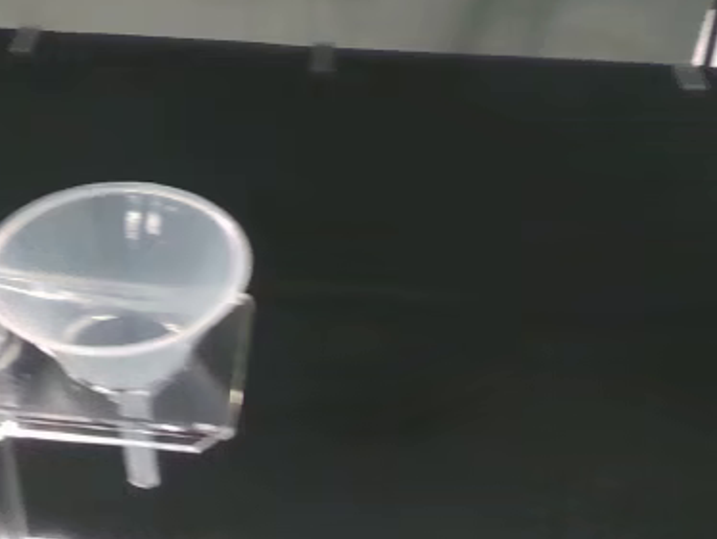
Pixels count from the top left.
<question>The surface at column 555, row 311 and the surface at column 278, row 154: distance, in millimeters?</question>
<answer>~243 millimeters</answer>
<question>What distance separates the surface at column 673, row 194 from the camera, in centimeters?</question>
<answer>~84.7 centimeters</answer>
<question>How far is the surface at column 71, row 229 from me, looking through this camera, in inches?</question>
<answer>~16.4 inches</answer>
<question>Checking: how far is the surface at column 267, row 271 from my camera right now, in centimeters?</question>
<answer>~74.3 centimeters</answer>
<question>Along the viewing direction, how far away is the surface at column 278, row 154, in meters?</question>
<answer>~0.855 meters</answer>
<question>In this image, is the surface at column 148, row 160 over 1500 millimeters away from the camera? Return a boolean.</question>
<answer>false</answer>
